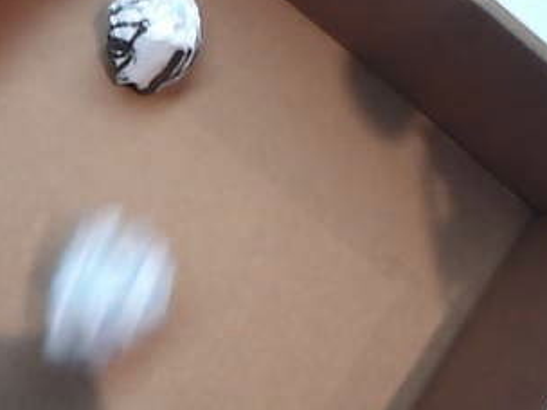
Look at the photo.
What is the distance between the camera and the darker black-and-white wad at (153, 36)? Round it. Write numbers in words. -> nine inches
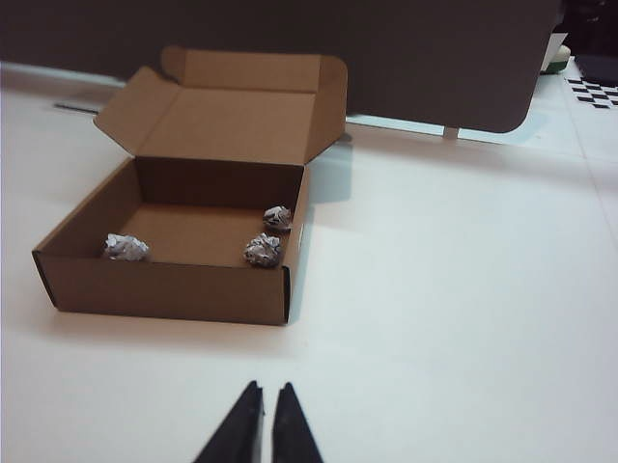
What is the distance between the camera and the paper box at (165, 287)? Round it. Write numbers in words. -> fourteen inches
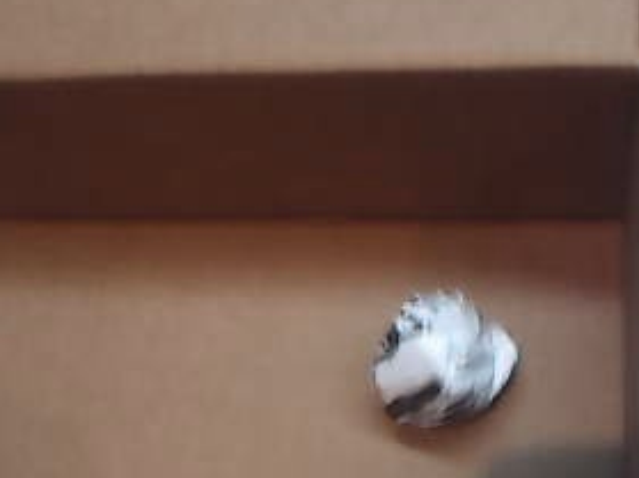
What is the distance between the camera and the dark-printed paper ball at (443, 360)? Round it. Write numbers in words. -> nine inches
